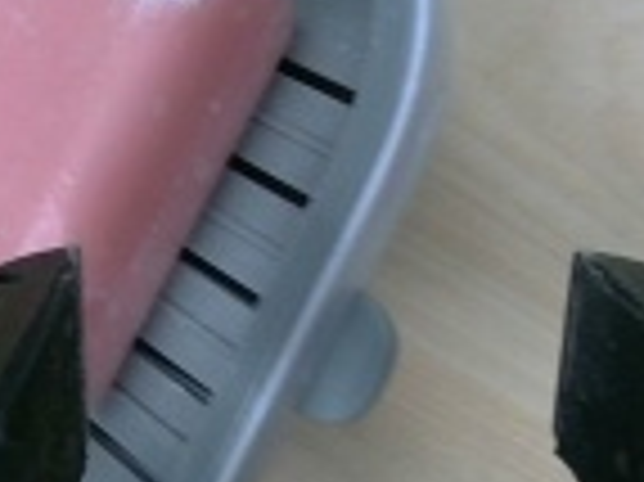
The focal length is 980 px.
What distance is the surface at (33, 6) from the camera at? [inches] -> The camera is 5.9 inches from the surface at (33, 6).
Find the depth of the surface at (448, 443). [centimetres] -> 19.6 centimetres, roughly.
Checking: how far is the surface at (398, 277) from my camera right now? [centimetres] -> Estimated at 19.4 centimetres.
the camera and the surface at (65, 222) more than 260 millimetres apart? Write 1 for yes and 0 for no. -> 0
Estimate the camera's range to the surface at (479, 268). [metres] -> About 0.192 metres from the camera.
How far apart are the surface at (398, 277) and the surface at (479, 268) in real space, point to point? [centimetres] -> It's about 1.6 centimetres.
